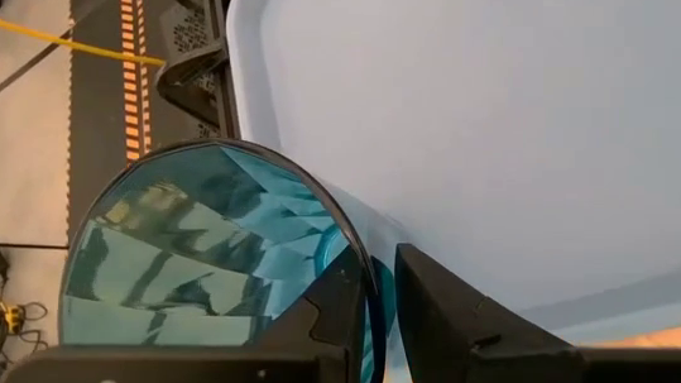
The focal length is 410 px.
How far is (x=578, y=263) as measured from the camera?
0.635 ft

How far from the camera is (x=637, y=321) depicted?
0.538 ft

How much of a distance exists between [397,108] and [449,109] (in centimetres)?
3.3

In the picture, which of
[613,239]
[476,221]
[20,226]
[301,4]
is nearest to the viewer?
[613,239]

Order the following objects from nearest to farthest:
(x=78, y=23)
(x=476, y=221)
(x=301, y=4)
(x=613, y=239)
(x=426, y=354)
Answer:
1. (x=426, y=354)
2. (x=613, y=239)
3. (x=476, y=221)
4. (x=301, y=4)
5. (x=78, y=23)

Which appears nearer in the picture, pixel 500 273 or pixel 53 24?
pixel 500 273

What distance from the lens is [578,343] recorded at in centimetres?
17.1

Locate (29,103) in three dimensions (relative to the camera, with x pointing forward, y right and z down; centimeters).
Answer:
(242.6, -184.2, -52.4)

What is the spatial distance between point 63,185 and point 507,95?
2.343 metres

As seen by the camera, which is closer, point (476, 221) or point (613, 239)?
point (613, 239)

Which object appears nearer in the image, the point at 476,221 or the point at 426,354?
the point at 426,354

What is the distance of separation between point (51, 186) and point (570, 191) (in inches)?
97.62

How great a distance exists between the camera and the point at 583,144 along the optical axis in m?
0.200

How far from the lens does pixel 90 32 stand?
2.296m

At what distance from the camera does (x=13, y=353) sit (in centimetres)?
188.2

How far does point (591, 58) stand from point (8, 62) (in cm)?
349.4

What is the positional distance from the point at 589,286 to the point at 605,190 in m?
0.047

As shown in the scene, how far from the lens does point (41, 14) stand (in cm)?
265.7

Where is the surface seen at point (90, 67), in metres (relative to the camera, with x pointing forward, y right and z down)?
(2.169, -1.324, -0.655)

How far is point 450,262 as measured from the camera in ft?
0.724

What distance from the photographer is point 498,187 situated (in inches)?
8.52

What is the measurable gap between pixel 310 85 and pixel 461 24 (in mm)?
110

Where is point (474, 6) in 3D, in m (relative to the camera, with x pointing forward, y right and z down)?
(0.246, 0.081, -0.111)
